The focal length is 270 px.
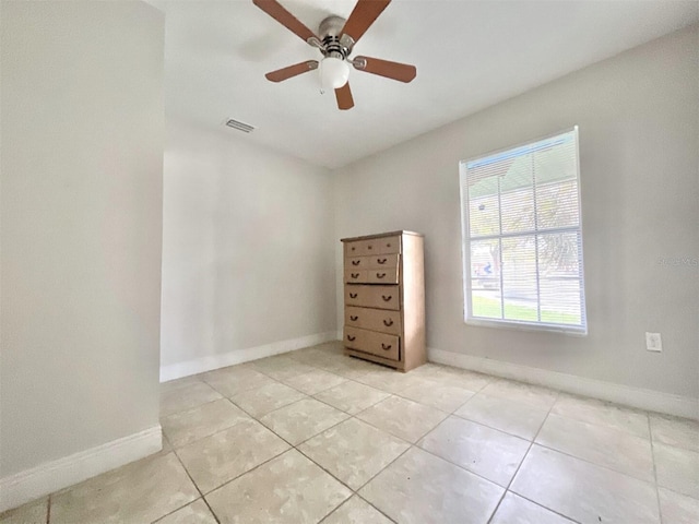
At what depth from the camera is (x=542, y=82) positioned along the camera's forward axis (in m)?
2.20

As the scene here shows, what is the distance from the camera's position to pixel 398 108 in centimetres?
253

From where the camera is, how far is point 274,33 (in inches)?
67.4

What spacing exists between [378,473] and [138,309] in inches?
57.2

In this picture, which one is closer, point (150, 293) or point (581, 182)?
point (150, 293)

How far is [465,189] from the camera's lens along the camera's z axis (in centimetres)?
272

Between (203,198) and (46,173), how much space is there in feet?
5.22

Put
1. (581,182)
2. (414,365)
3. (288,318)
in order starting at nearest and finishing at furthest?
1. (581,182)
2. (414,365)
3. (288,318)

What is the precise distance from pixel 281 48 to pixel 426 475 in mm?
2651

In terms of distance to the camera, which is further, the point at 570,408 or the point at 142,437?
the point at 570,408

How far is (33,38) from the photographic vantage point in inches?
46.6

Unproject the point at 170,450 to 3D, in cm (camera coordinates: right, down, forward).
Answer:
(-95, 100, 141)

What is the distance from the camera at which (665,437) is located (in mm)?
1459

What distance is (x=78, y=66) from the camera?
1.29 meters

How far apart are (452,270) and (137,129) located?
269 cm

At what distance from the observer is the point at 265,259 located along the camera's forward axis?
3.24m

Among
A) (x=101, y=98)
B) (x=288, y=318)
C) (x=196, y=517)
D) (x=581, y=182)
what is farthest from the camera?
(x=288, y=318)

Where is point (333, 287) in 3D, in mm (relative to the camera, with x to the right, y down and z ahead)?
(-237, 383, 3961)

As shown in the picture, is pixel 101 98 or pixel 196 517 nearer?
pixel 196 517

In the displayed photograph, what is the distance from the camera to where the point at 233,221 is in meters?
2.96

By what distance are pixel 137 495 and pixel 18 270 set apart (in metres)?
1.07

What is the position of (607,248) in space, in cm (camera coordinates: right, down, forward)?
(188, -10, 192)

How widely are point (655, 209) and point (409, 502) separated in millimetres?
2345
